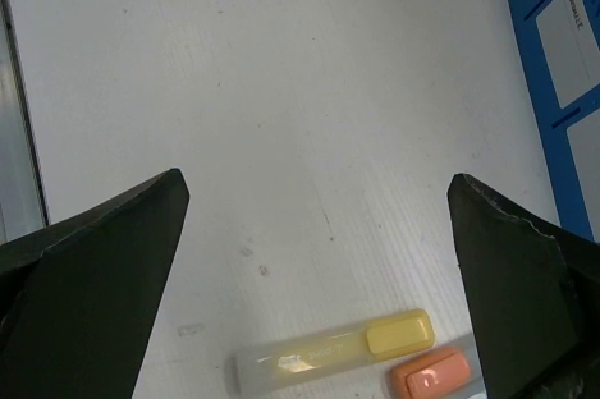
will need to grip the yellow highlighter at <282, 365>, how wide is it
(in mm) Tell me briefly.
Width-wise, the yellow highlighter at <282, 365> comes in at 23 mm.
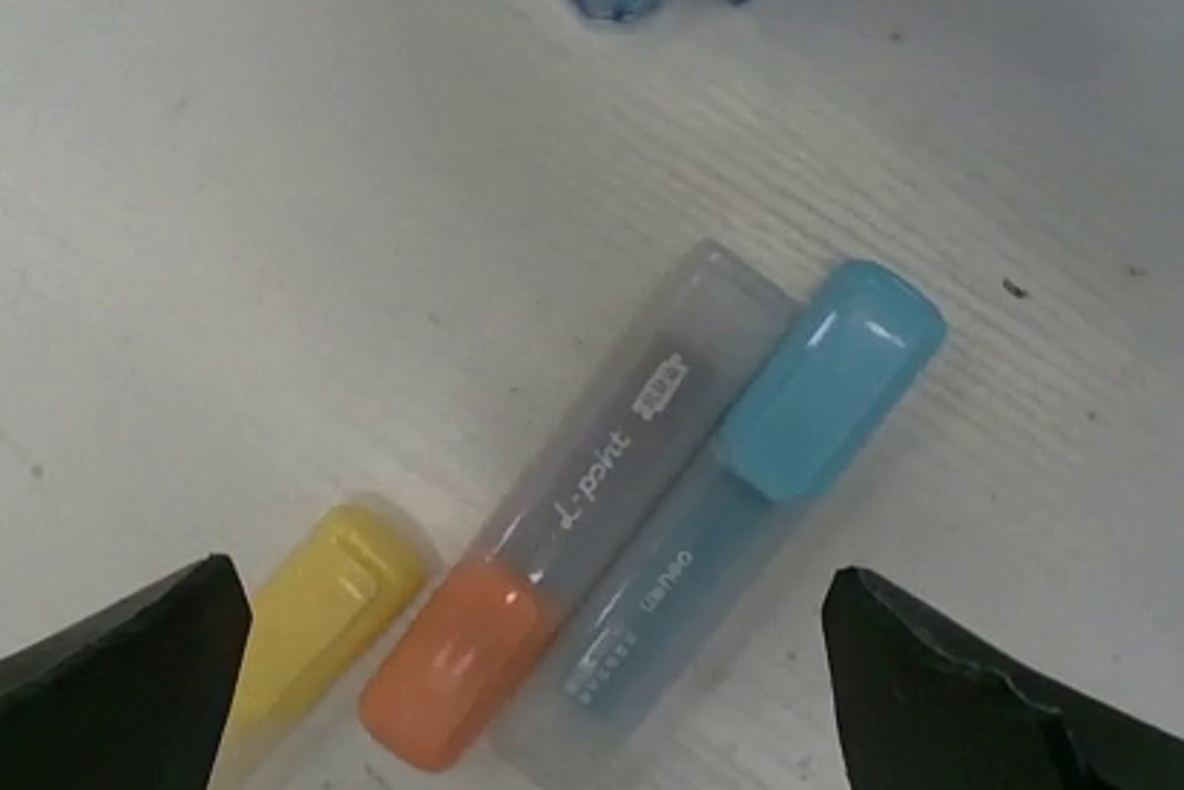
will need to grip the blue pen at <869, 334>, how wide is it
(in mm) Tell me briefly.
Width-wise, the blue pen at <869, 334> comes in at 22 mm.
